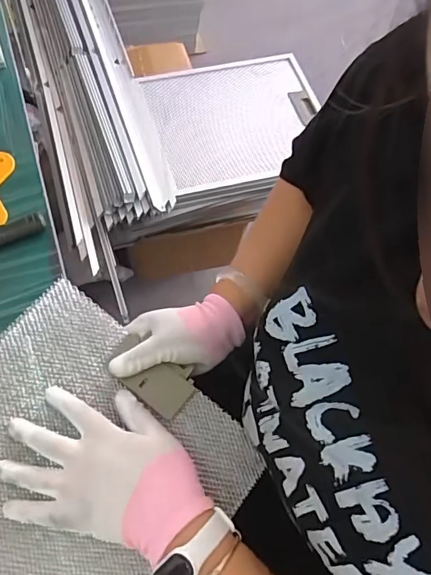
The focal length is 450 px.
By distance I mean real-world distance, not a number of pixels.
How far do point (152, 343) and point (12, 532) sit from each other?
198mm

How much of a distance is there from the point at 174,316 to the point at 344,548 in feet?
0.791

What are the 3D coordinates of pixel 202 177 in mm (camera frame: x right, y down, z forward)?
(-31, -257, 1050)

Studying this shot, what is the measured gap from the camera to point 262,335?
0.350 meters

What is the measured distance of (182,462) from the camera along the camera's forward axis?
1.208 ft

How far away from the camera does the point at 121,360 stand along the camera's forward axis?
1.384ft

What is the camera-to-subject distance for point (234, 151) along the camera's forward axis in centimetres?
103.4

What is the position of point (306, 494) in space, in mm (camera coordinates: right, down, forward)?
(61, 140, 309)

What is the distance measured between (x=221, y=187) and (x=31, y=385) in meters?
0.478

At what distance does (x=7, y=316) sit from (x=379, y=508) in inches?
39.63

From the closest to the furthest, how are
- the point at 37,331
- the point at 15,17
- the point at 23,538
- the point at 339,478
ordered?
the point at 339,478
the point at 23,538
the point at 37,331
the point at 15,17

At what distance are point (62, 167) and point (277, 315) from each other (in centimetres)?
56.5

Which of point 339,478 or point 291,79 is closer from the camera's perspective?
point 339,478

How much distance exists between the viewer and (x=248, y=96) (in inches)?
37.34

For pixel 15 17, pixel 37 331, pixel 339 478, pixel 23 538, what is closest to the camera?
pixel 339 478

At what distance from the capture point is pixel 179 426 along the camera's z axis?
1.402 feet

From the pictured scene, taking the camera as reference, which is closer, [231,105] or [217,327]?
[217,327]

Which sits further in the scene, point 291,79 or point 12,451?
point 291,79

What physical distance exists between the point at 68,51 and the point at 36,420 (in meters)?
0.705

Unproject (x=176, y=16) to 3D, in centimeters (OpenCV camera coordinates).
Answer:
(-13.6, -93.5, 154.8)

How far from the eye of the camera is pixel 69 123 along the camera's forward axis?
0.779 m

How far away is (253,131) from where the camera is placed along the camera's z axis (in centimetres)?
101.4

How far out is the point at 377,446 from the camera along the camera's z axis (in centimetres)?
27.3
